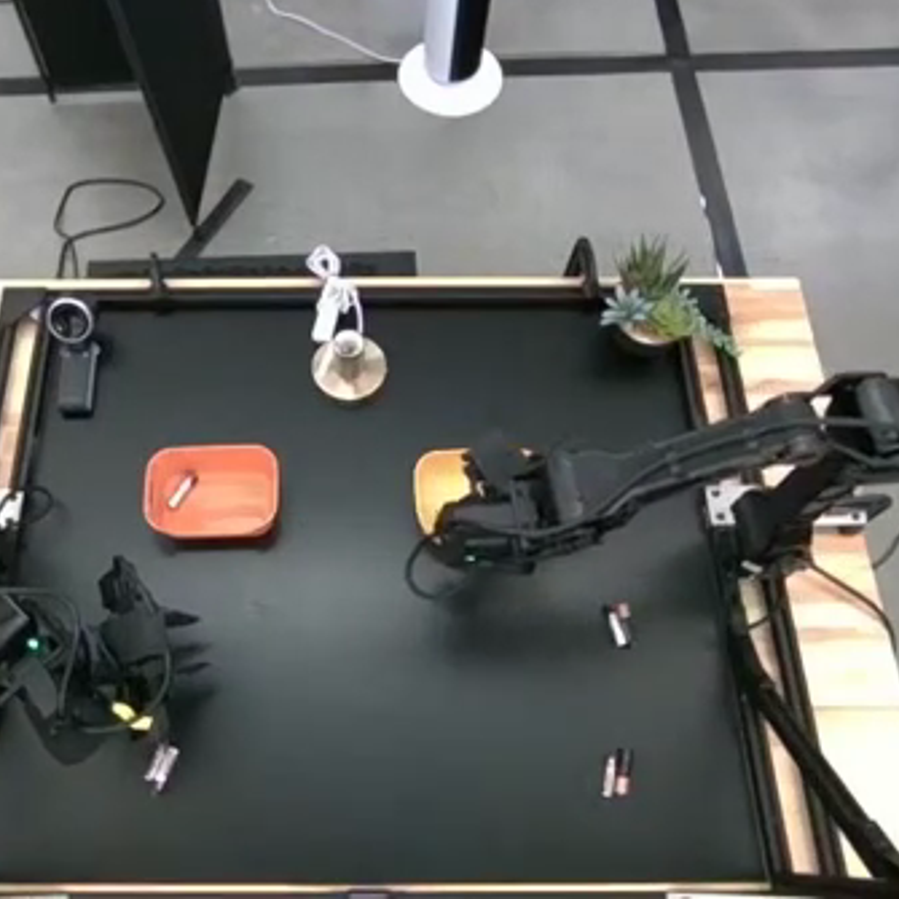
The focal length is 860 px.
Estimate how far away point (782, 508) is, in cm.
85.7
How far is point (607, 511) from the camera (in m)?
0.716
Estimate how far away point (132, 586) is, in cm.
89.0
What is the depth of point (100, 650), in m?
0.837
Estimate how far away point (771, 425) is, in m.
0.670
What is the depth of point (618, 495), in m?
0.717
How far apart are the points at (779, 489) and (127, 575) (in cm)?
67.1
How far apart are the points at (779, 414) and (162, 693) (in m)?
0.627
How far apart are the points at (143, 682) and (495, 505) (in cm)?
39.6
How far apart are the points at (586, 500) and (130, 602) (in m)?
0.442
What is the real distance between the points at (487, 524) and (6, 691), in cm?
45.5
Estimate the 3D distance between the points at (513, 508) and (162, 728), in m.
0.402
